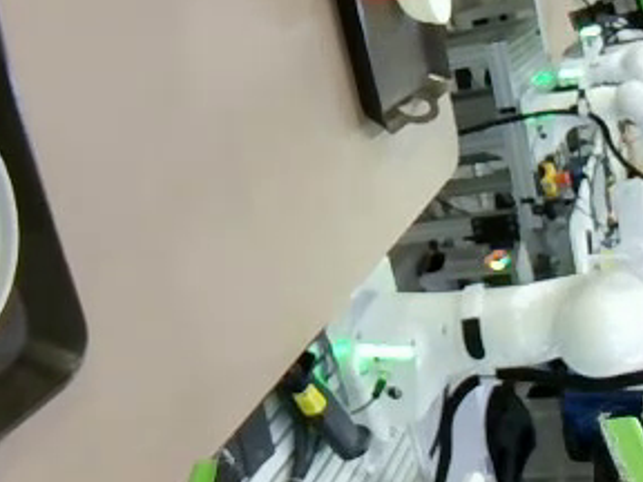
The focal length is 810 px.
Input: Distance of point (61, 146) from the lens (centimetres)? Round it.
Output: ~51 centimetres
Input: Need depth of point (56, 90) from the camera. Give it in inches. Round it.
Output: ~20 inches
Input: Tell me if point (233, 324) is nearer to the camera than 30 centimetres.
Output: No
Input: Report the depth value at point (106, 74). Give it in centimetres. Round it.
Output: ~56 centimetres
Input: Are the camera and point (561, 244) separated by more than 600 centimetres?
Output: No
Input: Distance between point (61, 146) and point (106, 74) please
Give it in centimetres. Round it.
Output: ~8 centimetres
